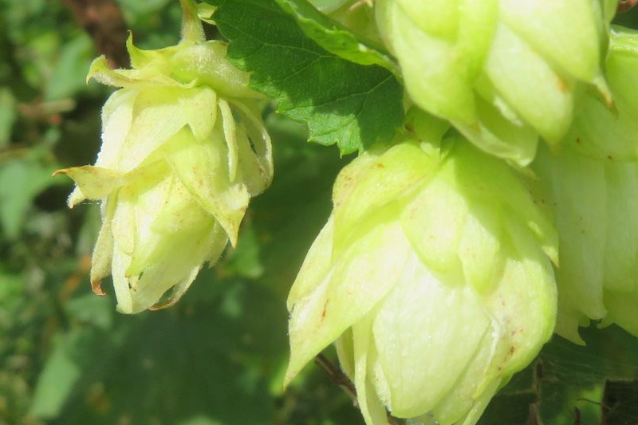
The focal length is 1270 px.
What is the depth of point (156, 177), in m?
0.147
